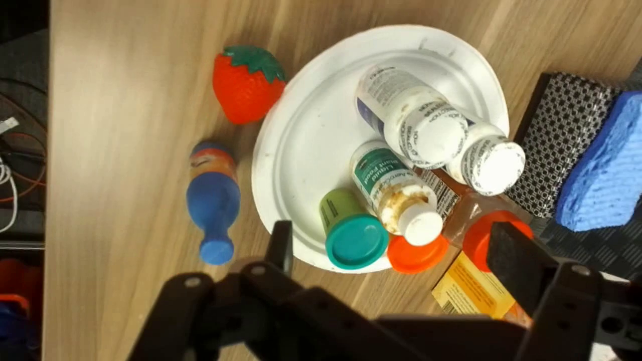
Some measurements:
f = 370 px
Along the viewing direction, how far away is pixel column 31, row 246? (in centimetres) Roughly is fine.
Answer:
131 centimetres
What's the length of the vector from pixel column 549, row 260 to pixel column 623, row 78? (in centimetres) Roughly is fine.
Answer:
33 centimetres
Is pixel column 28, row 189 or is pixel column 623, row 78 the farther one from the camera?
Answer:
Pixel column 28, row 189
